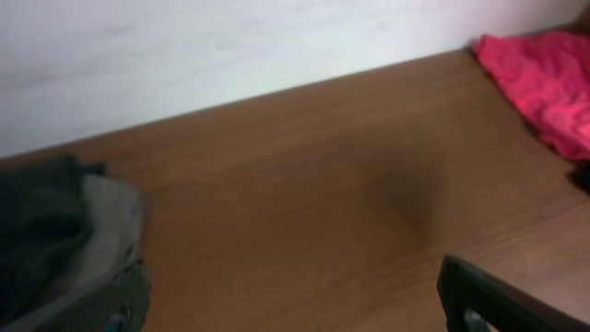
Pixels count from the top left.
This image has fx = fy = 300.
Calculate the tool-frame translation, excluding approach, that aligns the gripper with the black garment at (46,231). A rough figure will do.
Left 25 cm and down 12 cm

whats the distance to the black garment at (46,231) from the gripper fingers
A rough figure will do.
Around 33 cm

